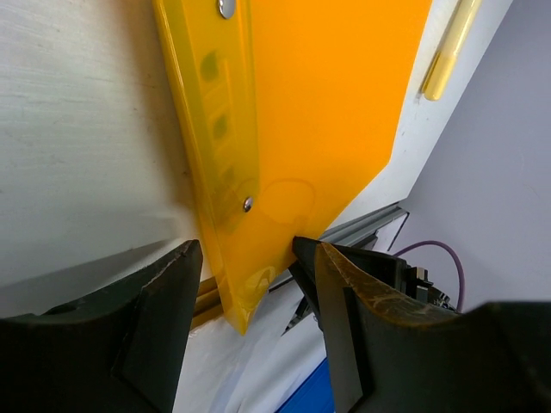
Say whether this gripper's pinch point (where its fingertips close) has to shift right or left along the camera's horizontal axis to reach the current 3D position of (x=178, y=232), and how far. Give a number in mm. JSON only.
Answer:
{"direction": "left", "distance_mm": 36}

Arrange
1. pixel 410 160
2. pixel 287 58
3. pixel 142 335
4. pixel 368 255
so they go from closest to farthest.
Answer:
pixel 142 335, pixel 287 58, pixel 368 255, pixel 410 160

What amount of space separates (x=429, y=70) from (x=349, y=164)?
14.1 cm

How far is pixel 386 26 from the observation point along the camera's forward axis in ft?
0.701

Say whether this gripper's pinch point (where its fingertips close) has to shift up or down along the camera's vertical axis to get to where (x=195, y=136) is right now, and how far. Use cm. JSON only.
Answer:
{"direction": "up", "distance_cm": 4.4}

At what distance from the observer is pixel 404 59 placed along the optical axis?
266 mm

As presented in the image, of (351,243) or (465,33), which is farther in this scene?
(351,243)

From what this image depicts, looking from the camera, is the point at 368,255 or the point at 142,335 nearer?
the point at 142,335

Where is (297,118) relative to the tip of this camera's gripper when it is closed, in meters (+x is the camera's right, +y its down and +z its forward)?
(0.021, -0.066, 0.034)

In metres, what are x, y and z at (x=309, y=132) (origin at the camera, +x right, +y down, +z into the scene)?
(0.024, -0.046, 0.201)

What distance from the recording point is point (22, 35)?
0.076 metres

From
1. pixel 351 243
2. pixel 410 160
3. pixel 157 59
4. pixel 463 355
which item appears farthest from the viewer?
pixel 410 160

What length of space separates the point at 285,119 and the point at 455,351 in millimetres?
149

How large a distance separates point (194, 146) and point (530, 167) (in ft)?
2.067

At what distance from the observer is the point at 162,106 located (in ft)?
0.375

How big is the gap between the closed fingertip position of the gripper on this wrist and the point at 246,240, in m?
0.048

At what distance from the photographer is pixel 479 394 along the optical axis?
37mm

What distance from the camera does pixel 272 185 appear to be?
0.195 meters

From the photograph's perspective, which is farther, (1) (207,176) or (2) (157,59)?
(1) (207,176)

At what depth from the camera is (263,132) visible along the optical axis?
0.164 meters

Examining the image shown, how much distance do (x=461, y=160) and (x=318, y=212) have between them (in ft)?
1.492

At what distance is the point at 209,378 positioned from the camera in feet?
0.908

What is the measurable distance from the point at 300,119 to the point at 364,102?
3.32 inches

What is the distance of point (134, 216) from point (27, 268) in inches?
1.49

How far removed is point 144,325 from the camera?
0.084 m

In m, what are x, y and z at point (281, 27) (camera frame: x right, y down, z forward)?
(0.005, -0.076, 0.139)

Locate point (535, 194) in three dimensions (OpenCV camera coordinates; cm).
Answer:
(44.3, -2.5, 55.7)
